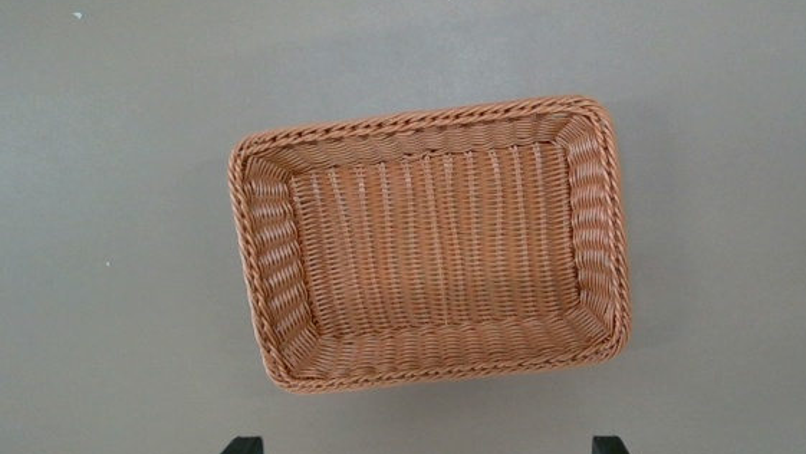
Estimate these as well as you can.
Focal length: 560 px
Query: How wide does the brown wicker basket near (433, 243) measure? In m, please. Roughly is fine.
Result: about 0.24 m
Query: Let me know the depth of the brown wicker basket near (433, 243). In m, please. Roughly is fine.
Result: about 0.56 m
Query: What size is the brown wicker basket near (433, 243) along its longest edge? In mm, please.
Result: about 341 mm
